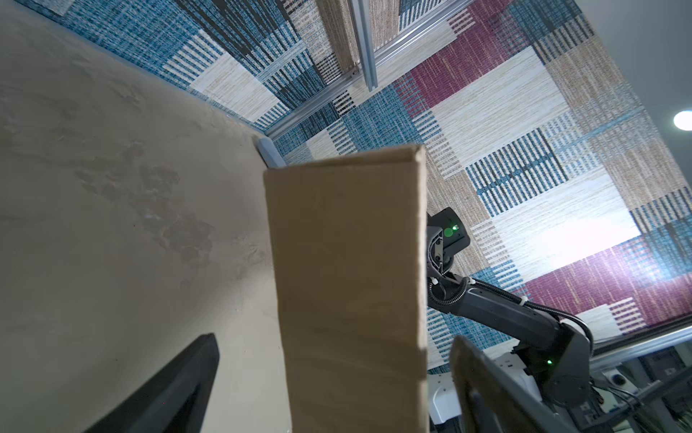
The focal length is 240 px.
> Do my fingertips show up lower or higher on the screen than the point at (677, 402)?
higher
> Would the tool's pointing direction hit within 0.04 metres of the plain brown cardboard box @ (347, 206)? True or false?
false
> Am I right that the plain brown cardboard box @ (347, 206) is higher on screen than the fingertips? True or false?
true
